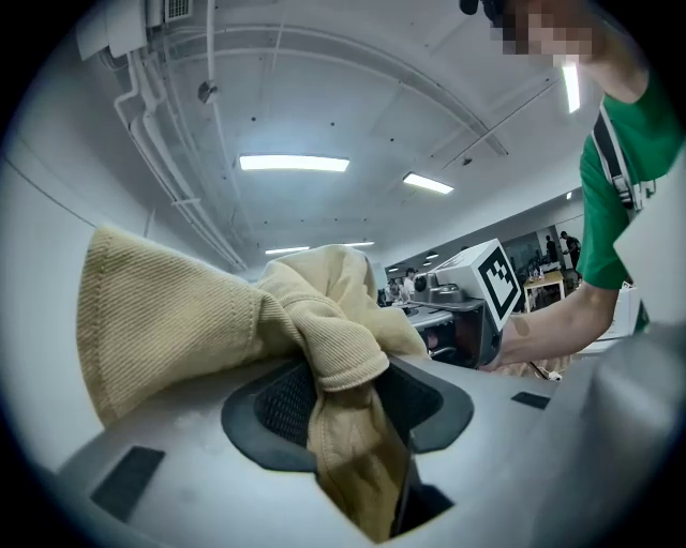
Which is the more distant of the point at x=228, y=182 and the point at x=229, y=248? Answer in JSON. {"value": "point at x=229, y=248"}
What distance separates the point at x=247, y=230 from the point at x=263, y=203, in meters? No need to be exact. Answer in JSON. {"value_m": 1.3}
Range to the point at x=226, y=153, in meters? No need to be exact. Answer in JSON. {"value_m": 1.2}
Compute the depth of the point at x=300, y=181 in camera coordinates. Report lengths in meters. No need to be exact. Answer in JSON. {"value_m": 2.9}
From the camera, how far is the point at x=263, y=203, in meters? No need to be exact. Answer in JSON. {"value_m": 3.2}
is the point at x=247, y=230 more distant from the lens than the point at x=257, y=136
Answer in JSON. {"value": true}
